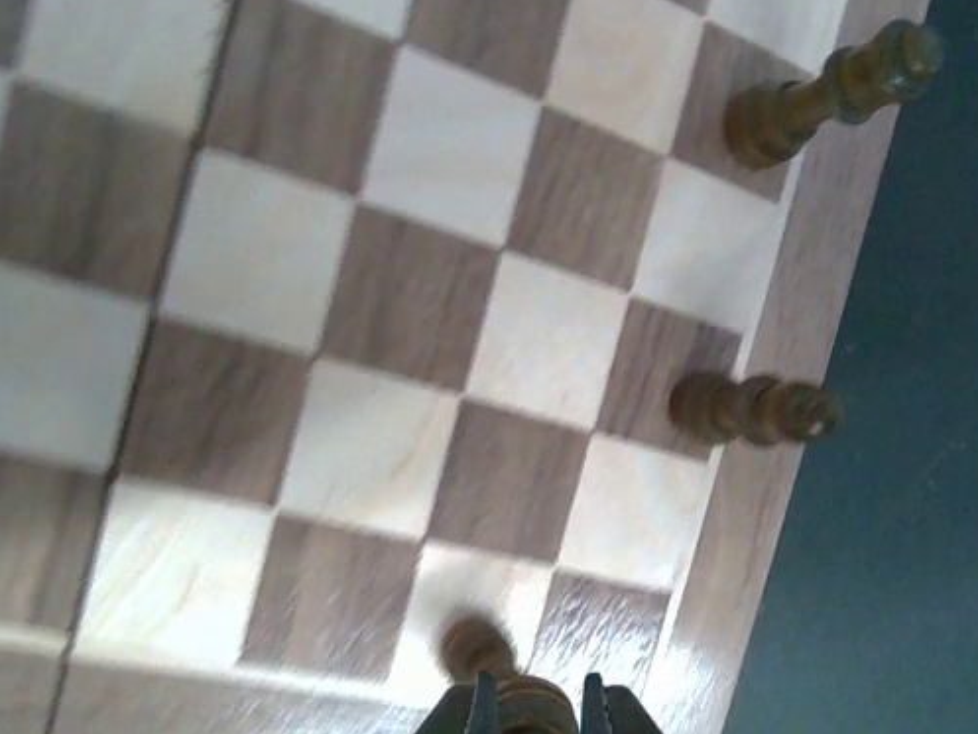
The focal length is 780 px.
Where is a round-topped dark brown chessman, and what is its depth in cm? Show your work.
Pixel: (776, 117)
Endpoints: (726, 143), (942, 42)
Size in pixels = sqrt((942 - 726)^2 + (143 - 42)^2) = 238 px
Physical size: about 4.7 cm
Distance = focal length * physical size / size in pixels = 780 * 4.7 / 238 = 15.4 cm
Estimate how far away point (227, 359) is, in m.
0.142
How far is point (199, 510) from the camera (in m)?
0.144
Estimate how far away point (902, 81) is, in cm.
12.9
